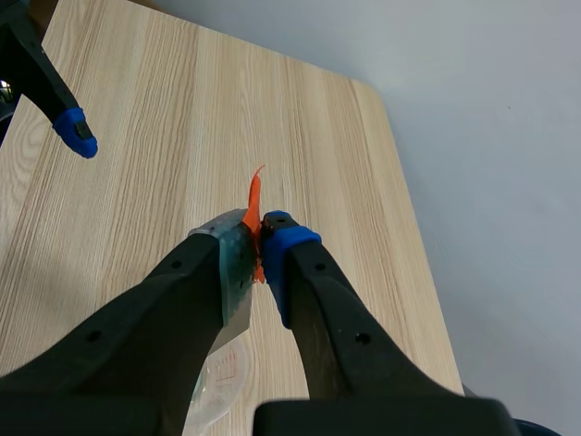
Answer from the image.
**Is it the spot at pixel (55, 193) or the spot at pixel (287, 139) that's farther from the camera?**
the spot at pixel (287, 139)

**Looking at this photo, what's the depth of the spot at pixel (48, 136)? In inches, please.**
16.8 inches

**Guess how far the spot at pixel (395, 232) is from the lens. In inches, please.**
23.2 inches

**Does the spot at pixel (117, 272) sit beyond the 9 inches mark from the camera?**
yes

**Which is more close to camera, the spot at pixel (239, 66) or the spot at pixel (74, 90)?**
the spot at pixel (74, 90)

